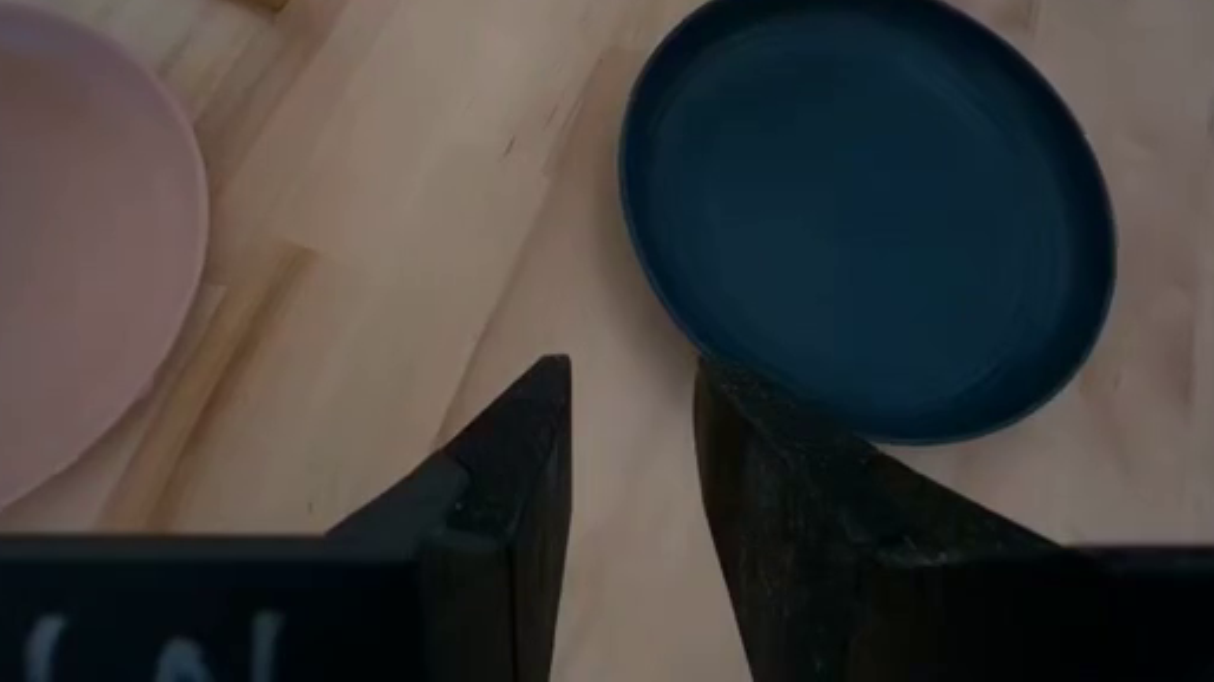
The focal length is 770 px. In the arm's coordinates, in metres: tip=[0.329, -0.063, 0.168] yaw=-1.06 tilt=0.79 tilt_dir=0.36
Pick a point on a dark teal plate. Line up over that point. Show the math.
Dark teal plate: pixel (870, 223)
Where the gripper would land: (533, 526)
Error right in the image ≈ 0.133 m
Error up in the image ≈ 0.117 m
Image right, in the arm's axes = (cos(yaw), sin(yaw)) = (cos(-1.06), sin(-1.06)) = (0.489, -0.872)
Image up, in the arm's axes = (-sin(yaw), cos(yaw)) = (0.872, 0.489)
Move = error right × image right + error up × image up = 0.133 × (0.489, -0.872) + 0.117 × (0.872, 0.489) = (0.167, -0.059) m
Target = tip + move = (0.329, -0.063) + (0.167, -0.059) = (0.496, -0.122) m
Length of the move = √(0.167² + (-0.059)²) = 0.177 m
Lined up to begin with (within 0.02 m)? 0.177 ≥ 0.02, so no
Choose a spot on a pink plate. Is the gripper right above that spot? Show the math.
Pink plate: pixel (10, 182)
Where the gripper would land: (533, 526)
Error right in the image ≈ -0.200 m
Error up in the image ≈ 0.118 m
Image right, in the arm's axes = (cos(yaw), sin(yaw)) = (cos(-1.06), sin(-1.06)) = (0.489, -0.872)
Image up, in the arm's axes = (-sin(yaw), cos(yaw)) = (0.872, 0.489)
Move = error right × image right + error up × image up = -0.200 × (0.489, -0.872) + 0.118 × (0.872, 0.489) = (0.005, 0.232) m
Target = tip + move = (0.329, -0.063) + (0.005, 0.232) = (0.334, 0.169) m
Length of the move = √(0.005² + 0.232²) = 0.232 m
Lined up (within 0.02 m)? 0.232 ≥ 0.02, so no
